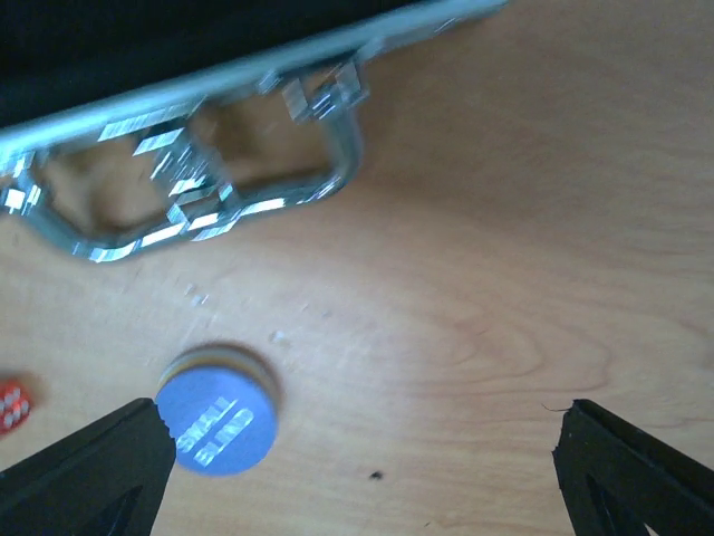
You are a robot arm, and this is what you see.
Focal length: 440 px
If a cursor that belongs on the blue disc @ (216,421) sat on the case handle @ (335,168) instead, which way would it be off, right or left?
right
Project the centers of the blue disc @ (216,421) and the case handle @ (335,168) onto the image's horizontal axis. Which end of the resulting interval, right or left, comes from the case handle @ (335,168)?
right
